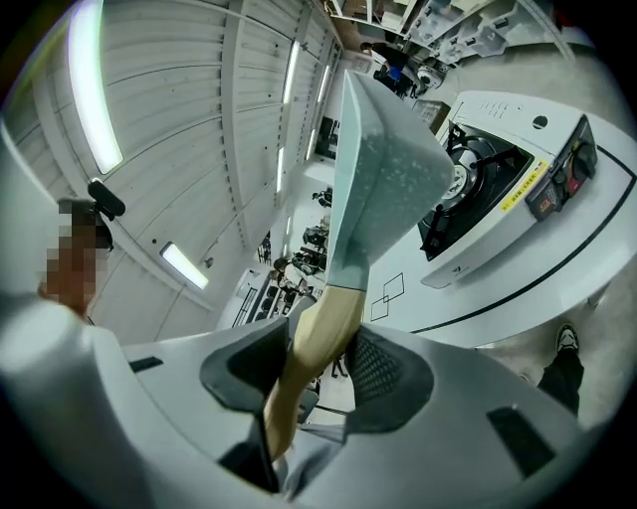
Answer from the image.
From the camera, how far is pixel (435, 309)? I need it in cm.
25 centimeters

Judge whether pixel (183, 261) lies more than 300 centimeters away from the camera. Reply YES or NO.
NO

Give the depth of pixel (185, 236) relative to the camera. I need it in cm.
184 centimeters

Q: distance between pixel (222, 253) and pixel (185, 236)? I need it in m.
1.21 meters

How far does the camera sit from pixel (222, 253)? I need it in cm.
301 centimeters

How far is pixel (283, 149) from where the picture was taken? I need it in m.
3.03 meters

